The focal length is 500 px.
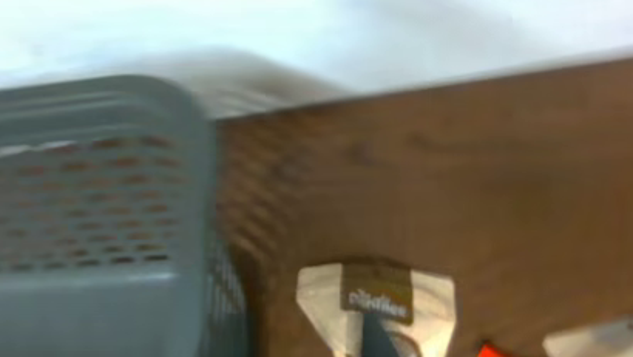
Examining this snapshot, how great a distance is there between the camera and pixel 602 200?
522 millimetres

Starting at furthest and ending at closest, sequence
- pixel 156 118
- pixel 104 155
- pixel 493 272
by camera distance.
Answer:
pixel 493 272 > pixel 104 155 > pixel 156 118

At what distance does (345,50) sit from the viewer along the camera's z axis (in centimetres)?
55.5

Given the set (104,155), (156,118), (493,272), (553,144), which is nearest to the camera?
(156,118)

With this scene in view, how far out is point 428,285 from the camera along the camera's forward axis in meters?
0.495

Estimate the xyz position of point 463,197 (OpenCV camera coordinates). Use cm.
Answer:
(16.0, 2.0, 54.5)

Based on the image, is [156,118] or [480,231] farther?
[480,231]

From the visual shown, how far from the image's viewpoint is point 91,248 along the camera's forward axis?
48.7cm

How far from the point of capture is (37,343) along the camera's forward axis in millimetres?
497

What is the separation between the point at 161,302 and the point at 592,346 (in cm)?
40.6

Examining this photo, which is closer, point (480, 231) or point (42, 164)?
point (42, 164)

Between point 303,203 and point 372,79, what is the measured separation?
174 millimetres

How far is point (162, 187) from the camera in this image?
0.385m

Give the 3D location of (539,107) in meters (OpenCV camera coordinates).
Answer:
(0.261, -0.083, 0.586)

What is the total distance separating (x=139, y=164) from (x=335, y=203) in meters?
0.256

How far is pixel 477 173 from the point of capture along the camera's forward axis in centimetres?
55.6

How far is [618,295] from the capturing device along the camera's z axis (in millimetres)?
475

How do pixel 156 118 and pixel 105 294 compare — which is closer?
pixel 156 118

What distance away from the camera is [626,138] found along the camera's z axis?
1.813 ft

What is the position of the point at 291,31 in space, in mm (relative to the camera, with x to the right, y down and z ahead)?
(-26, -154, 523)

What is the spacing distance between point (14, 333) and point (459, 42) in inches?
22.26

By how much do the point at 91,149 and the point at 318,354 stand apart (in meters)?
0.283

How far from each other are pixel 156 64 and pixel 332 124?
0.706 feet
